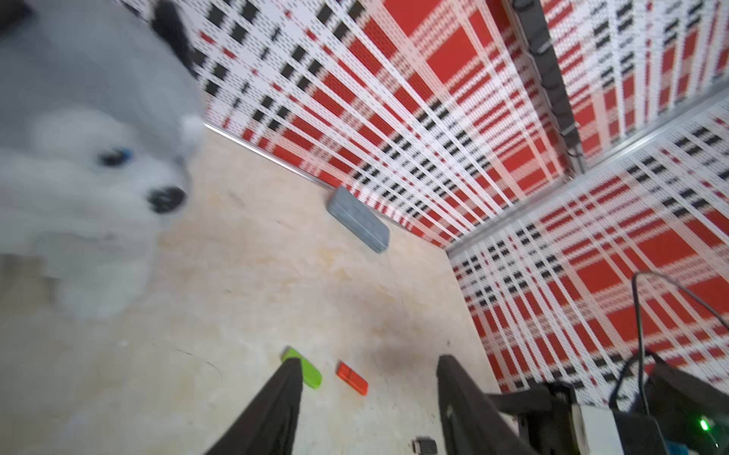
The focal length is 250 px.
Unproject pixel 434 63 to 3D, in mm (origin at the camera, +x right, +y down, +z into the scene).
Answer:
(117, -270, 458)

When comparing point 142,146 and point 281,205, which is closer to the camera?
point 142,146

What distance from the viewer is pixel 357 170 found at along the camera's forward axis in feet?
2.071

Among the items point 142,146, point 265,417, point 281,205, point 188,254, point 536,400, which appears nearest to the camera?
point 265,417

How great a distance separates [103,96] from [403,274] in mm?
576

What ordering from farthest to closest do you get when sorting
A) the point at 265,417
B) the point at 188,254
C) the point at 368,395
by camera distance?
the point at 368,395 > the point at 188,254 > the point at 265,417

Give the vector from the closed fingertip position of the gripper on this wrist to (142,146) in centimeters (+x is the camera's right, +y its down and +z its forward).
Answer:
(-12.2, -9.0, 4.2)

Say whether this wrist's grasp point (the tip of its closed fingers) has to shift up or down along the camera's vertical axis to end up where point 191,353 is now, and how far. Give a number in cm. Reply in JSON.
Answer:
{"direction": "down", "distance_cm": 7.0}

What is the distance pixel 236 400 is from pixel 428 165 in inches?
22.75

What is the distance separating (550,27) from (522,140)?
0.243 m

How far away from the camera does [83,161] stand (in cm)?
12.3

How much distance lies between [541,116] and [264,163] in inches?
24.17

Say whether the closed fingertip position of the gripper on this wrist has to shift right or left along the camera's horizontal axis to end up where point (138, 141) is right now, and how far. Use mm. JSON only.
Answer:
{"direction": "left", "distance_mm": 122}

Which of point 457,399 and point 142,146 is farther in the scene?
point 142,146

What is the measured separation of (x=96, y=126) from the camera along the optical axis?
11.8 centimetres

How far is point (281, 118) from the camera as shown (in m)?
0.493

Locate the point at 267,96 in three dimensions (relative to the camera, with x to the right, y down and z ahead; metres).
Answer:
(-0.179, -0.215, 0.455)

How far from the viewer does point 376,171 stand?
644 millimetres

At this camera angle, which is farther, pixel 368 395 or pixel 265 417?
pixel 368 395

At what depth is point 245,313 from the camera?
12.30 inches

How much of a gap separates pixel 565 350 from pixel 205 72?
98.9 cm

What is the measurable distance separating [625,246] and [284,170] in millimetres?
853

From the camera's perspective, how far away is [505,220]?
859mm

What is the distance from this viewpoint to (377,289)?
1.718 feet

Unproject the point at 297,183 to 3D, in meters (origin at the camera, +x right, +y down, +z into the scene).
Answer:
(-0.141, -0.077, 0.512)

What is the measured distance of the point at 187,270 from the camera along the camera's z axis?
0.291 m

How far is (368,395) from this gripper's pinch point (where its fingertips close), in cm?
34.1
